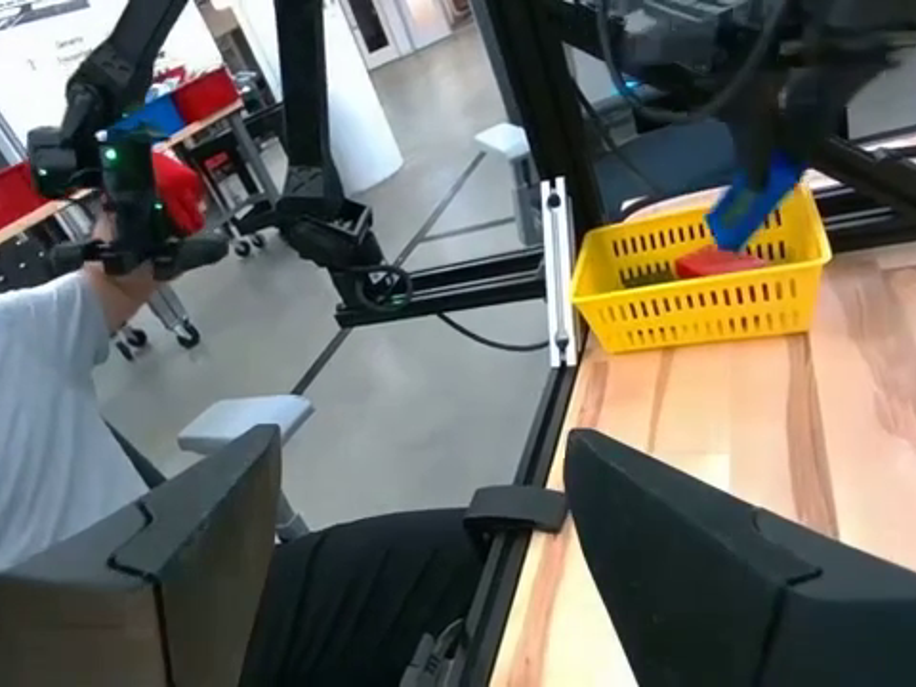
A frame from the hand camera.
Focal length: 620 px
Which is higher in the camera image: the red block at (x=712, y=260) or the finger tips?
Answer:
The red block at (x=712, y=260).
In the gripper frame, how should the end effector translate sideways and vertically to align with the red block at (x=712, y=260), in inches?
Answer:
Right by 9.4 in / down by 1.7 in.
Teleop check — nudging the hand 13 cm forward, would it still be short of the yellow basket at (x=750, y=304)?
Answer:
Yep.
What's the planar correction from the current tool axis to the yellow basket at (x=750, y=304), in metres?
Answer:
Right by 0.229 m / down by 0.055 m.
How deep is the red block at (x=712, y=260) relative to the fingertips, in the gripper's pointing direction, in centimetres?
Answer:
Approximately 34.8 cm.
